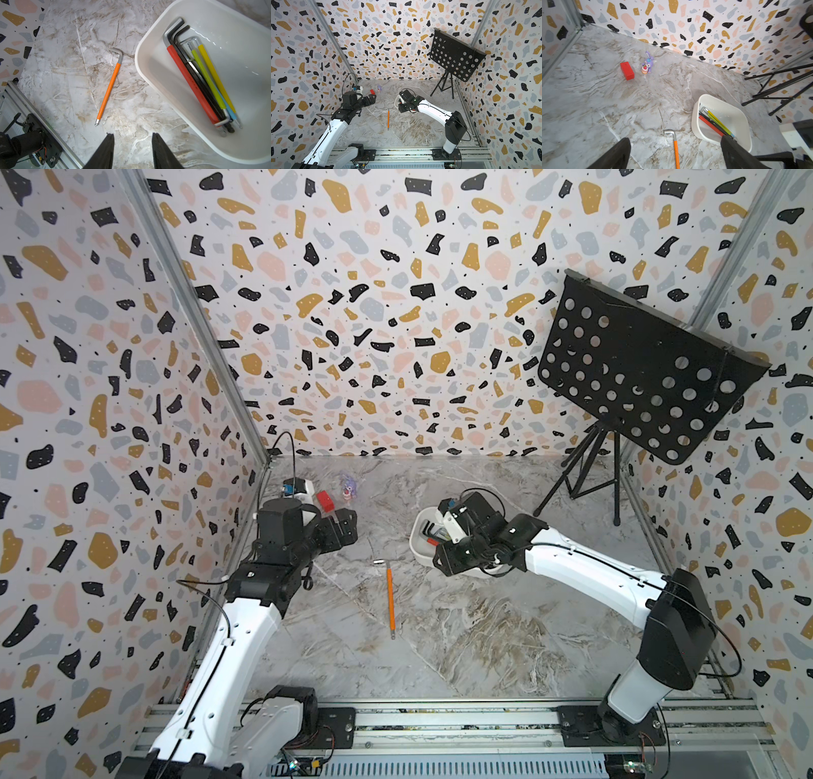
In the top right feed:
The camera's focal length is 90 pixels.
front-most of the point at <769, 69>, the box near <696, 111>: The box near <696, 111>.
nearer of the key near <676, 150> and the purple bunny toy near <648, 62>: The key.
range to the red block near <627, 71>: 343 millimetres.
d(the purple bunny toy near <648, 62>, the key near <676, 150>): 305 millimetres.
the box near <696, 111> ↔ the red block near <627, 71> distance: 284 millimetres.
